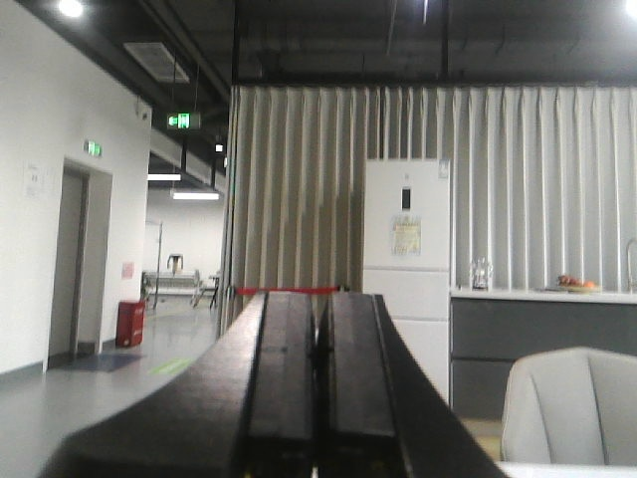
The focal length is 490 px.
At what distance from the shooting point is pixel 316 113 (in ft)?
13.084

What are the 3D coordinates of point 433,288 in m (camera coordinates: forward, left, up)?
(3.193, -0.745, -0.465)

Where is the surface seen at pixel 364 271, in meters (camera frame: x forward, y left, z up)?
(3.248, -0.303, -0.362)

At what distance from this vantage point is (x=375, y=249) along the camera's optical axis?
325.4 centimetres

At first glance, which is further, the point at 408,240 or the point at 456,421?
the point at 408,240

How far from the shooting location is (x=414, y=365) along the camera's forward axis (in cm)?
8.7

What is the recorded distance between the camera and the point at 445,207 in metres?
3.201

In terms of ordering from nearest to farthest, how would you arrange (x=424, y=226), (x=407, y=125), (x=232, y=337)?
1. (x=232, y=337)
2. (x=424, y=226)
3. (x=407, y=125)

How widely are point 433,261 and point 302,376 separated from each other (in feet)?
10.538

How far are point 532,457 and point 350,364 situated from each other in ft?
3.592

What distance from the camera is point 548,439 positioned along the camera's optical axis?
103.2cm

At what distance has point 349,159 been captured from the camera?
12.985ft

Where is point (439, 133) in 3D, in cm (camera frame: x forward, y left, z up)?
(389.3, -95.6, 66.1)

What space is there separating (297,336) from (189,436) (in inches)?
1.22

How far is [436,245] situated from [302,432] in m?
3.223

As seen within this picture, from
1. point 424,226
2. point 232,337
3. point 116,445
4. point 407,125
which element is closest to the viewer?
point 116,445

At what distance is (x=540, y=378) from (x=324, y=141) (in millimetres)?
3078

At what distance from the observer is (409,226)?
3.224m

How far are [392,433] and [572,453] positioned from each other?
1.186 meters

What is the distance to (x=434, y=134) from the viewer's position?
12.788ft

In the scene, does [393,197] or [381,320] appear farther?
[393,197]

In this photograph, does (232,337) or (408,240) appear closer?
(232,337)

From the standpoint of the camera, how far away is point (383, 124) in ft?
12.954
